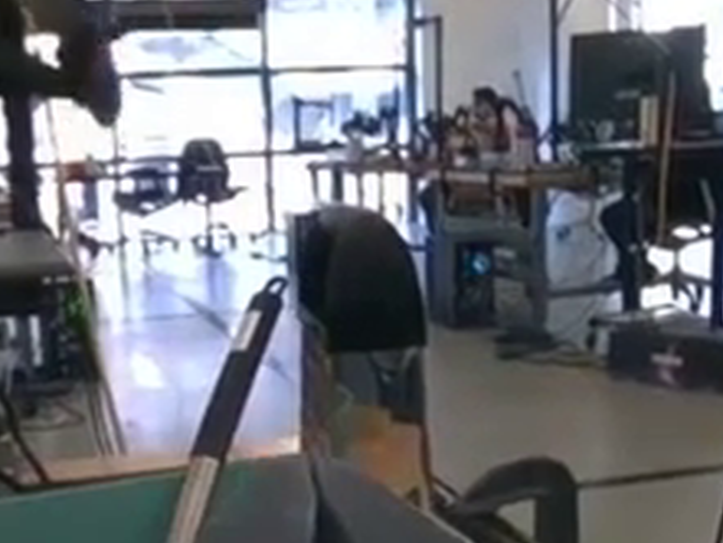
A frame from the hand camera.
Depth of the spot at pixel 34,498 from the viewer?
It's 49.1 centimetres away.

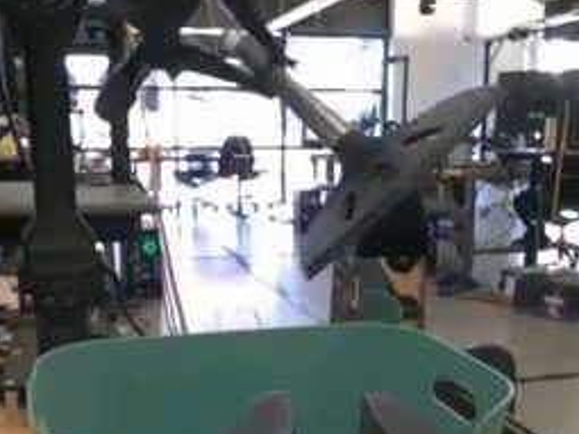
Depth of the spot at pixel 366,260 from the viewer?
It's 58.3 centimetres away.

